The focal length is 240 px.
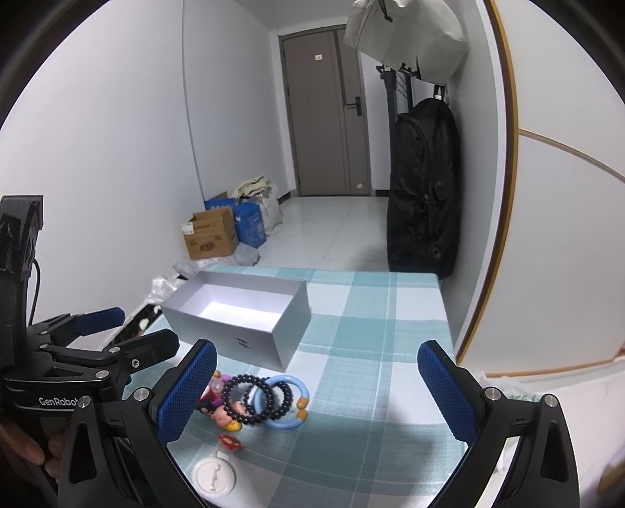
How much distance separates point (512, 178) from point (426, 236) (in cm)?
23.9

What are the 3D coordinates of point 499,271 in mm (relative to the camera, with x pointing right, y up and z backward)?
(315, 0, -332)

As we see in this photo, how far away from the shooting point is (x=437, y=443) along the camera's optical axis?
0.151 metres

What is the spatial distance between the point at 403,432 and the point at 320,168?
2.614m

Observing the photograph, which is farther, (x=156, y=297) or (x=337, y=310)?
(x=156, y=297)

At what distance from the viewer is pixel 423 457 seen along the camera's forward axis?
14.3 cm

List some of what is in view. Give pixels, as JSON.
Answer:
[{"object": "bracelets", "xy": [258, 399]}]

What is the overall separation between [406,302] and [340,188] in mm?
2390

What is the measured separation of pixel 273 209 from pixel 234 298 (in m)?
1.448

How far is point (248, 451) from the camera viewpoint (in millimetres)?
165

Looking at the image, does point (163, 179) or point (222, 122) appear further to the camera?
point (222, 122)

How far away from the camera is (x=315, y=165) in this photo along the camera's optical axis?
2.454 m

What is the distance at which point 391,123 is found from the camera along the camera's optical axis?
0.828 m

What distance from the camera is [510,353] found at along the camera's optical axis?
16.13 inches

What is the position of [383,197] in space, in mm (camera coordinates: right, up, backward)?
(677, 767, -2372)

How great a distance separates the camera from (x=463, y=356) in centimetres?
45.0

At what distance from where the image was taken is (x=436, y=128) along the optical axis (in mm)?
380
